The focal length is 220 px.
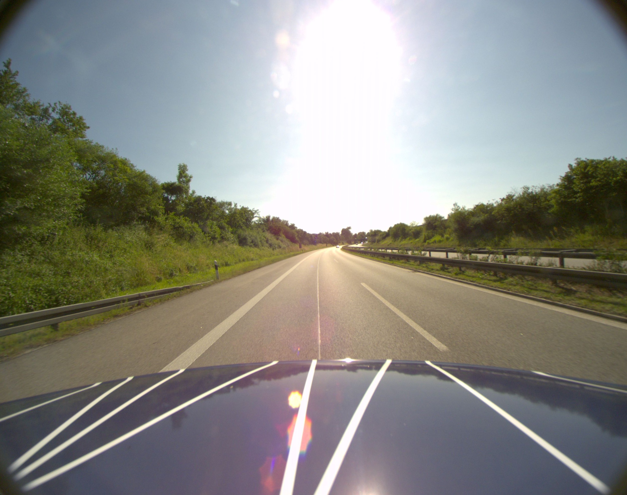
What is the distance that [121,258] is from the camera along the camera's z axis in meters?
12.0

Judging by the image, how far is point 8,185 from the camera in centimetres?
785

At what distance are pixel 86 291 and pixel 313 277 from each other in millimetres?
9325

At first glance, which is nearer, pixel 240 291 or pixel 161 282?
pixel 240 291

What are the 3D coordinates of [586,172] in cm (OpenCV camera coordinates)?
(2597, -742, 2102)

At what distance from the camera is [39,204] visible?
352 inches

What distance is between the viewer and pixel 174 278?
12.9 meters

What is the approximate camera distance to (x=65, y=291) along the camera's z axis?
7.51 meters

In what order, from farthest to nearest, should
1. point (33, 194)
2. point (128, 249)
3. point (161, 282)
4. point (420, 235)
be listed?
point (420, 235)
point (128, 249)
point (161, 282)
point (33, 194)

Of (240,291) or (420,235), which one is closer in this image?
(240,291)

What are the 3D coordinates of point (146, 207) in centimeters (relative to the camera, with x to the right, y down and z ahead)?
(-1412, -355, 1849)

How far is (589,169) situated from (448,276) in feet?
80.6

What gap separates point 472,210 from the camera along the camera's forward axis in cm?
3889

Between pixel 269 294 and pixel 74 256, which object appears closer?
pixel 269 294

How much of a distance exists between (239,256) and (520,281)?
2389 centimetres

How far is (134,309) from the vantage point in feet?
19.7

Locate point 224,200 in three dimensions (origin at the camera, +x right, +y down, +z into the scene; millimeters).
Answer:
(-13610, -7552, 33337)

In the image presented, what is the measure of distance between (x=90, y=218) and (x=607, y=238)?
124 feet

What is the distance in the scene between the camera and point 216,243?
24.4 meters

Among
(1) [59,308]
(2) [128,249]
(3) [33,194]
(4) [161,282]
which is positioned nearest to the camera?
(1) [59,308]

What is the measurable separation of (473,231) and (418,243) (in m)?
17.6

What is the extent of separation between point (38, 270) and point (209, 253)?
12734 millimetres

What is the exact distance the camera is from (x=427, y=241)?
48.9 meters
